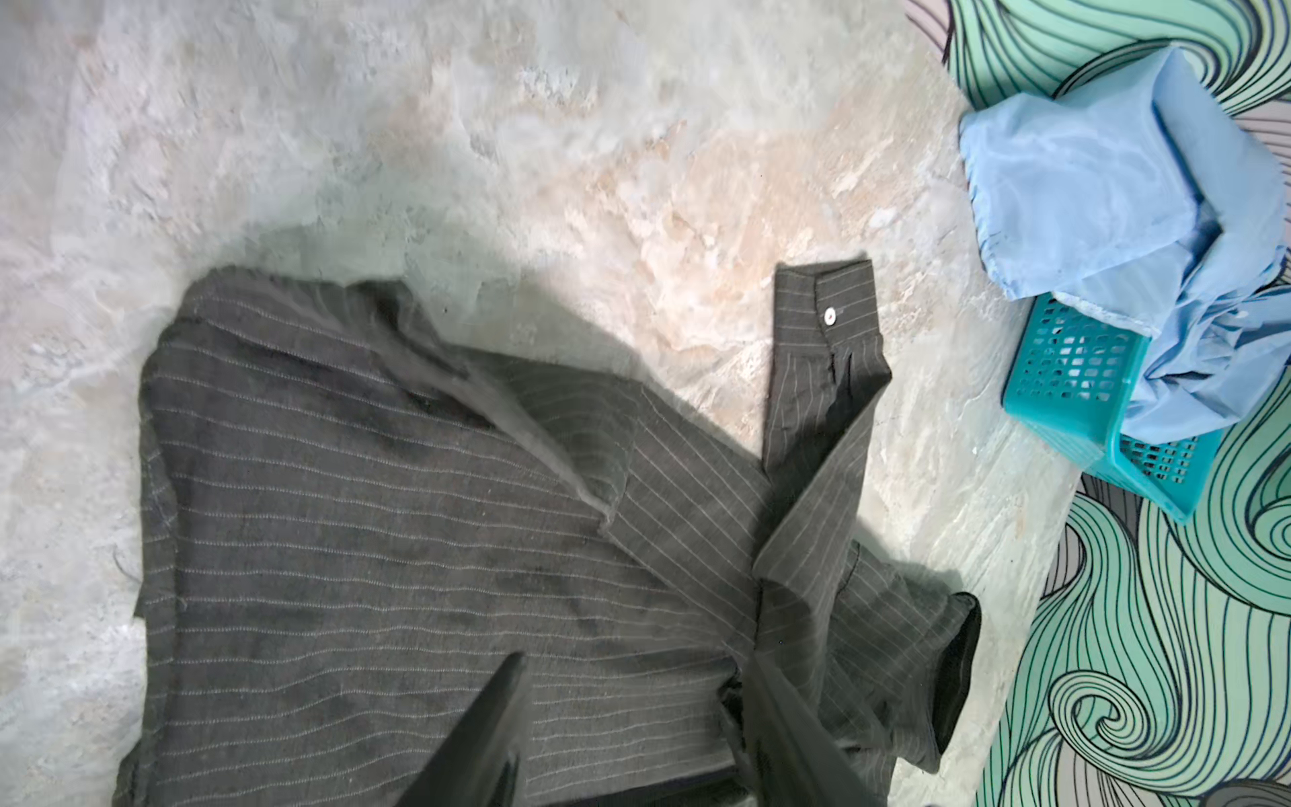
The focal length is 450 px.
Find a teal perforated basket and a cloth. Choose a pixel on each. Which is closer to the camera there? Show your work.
Teal perforated basket: pixel (1078, 362), depth ≈ 44.6 cm
Cloth: pixel (414, 506), depth ≈ 22.9 cm
Comparison: 22.9 < 44.6
Closer to the camera: cloth
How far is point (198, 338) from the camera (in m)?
0.18
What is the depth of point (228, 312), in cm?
17.7
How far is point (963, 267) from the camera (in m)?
0.43
